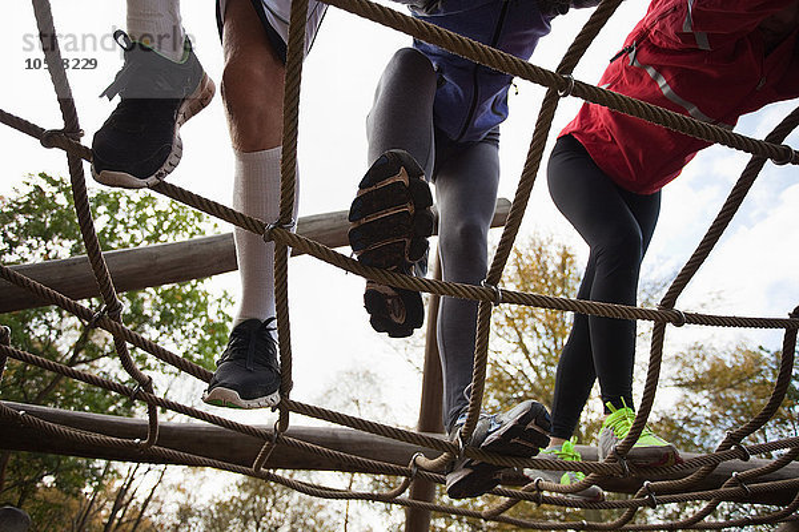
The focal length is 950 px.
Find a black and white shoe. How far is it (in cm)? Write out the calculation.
Location: (393, 237)
Opposite edges: (392, 150), (393, 337)
Size in pixels = √((393 - 392)² + (337 - 150)²) = 187 px
True size ≈ 26.5 cm
Distance from the camera = focal length · true size / size in pixels = 950 · 26.5 / 187 = 134.6 cm
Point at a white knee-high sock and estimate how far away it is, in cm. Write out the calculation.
Location: (251, 244)
Opposite edges: (255, 317), (257, 152)
Size in pixels = √((257 - 255)² + (317 - 152)²) = 165 px
True size ≈ 25.9 cm
Distance from the camera = focal length · true size / size in pixels = 950 · 25.9 / 165 = 149.1 cm
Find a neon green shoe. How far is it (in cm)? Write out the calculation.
Location: (642, 447)
Opposite edges: (602, 423), (677, 463)
Size in pixels = √((677 - 602)² + (463 - 423)²) = 85 px
True size ≈ 15.8 cm
Distance from the camera = focal length · true size / size in pixels = 950 · 15.8 / 85 = 176.6 cm
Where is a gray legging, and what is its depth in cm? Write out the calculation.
Location: (452, 200)
Opposite edges: (412, 48), (468, 402)
Size in pixels = √((468 - 412)² + (402 - 48)²) = 358 px
True size ≈ 62.3 cm
Distance from the camera = focal length · true size / size in pixels = 950 · 62.3 / 358 = 165.3 cm
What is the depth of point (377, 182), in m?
1.345
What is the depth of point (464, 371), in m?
1.603
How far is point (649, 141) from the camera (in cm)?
184.0
